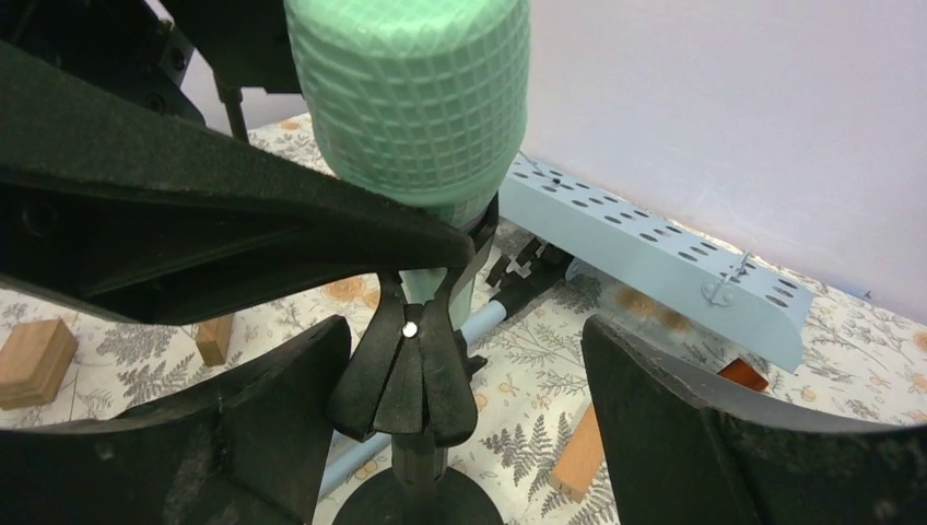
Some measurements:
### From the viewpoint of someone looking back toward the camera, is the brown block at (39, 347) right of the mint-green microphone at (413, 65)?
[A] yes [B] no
[A] yes

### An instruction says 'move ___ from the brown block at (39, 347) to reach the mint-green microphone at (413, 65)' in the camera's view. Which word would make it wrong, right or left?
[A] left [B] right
[A] left

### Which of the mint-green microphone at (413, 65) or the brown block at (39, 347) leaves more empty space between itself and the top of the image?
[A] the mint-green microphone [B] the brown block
[B] the brown block

